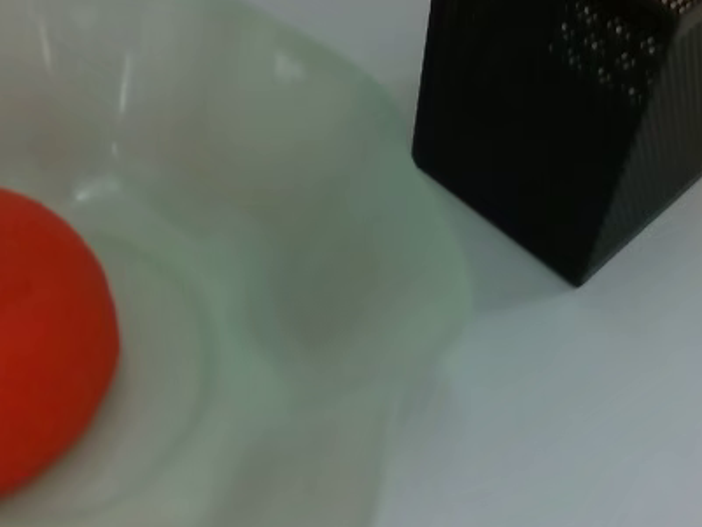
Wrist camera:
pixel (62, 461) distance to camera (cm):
28.5
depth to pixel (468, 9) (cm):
28.8
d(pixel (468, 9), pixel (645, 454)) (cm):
13.1
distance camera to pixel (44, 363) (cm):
25.2
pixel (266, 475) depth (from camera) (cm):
27.7
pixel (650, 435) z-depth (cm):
30.0
